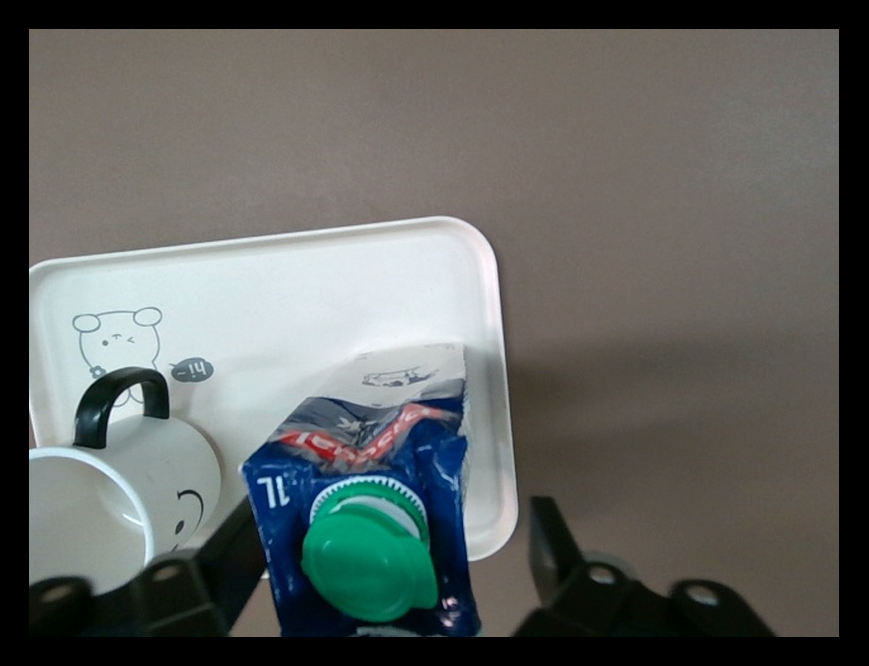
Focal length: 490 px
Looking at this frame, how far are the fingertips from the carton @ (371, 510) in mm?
52 millimeters

